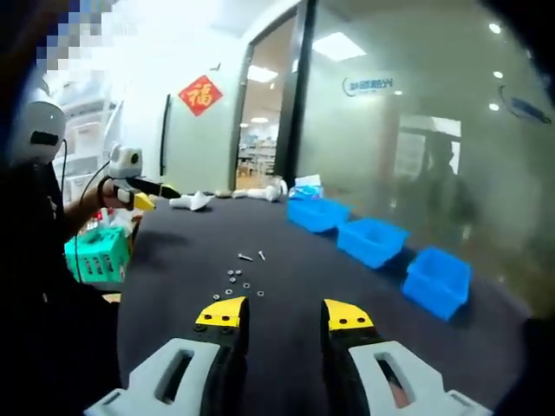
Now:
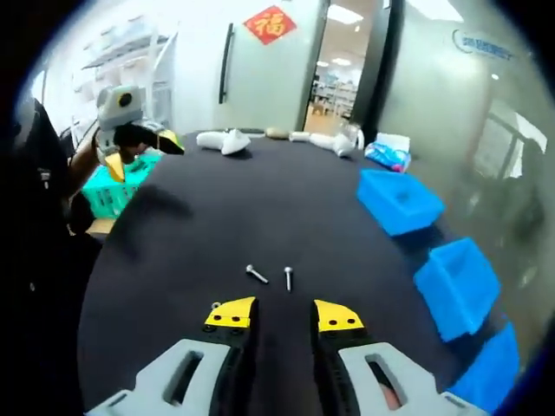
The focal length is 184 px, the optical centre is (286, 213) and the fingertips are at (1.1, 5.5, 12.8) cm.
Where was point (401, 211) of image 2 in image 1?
[321, 217]
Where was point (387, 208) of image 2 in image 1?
[310, 218]
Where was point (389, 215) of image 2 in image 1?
[310, 220]
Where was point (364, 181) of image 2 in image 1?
[290, 207]
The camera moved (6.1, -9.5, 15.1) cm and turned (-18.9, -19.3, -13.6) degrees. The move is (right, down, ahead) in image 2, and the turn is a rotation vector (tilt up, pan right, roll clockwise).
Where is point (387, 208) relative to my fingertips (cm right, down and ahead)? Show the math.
In image 1: (310, 218)
Lens distortion: significant, but it mostly cancels in the depth
Without the rotation = (310, 218) rotated by (18.9, 19.3, 13.6) degrees = (387, 167)
Parallax in y = 167 - 208 = -41 px
Pixels from centre = 167 - 213 = -46 px
Depth = (focal length × move down - pixels from centre × move ahead) / parallax = (184 × (-9.5) - (-46) × 15.1) / (-41) = (-1748 - (-694.6)) / (-41) = -1053.4 / (-41) = 25.7 cm
Right of the camera ≈ 15.8 cm
Down from the camera ≈ -0.9 cm
Offset = (right, down, depth) - fingertips = (15.8, -0.9, 25.7) - (1.1, 5.5, 12.8) = (14.7, -6.4, 12.9) cm
Between the fingers? no
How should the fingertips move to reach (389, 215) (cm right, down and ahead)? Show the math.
In image 1: (310, 220)
Lens distortion: significant, but it mostly cancels in the depth
Without the rotation = (310, 220) rotated by (18.9, 19.3, 13.6) degrees = (386, 170)
Parallax in y = 170 - 215 = -45 px
Pixels from centre = 170 - 213 = -43 px
Depth = (focal length × move down - pixels from centre × move ahead) / parallax = (184 × (-9.5) - (-43) × 15.1) / (-45) = (-1748 - (-649.3)) / (-45) = -1098.7 / (-45) = 24.4 cm
Right of the camera ≈ 15.5 cm
Down from the camera ≈ 0.2 cm
Offset = (right, down, depth) - fingertips = (15.5, 0.2, 24.4) - (1.1, 5.5, 12.8) = (14.4, -5.3, 11.6) cm
Between the fingers? no
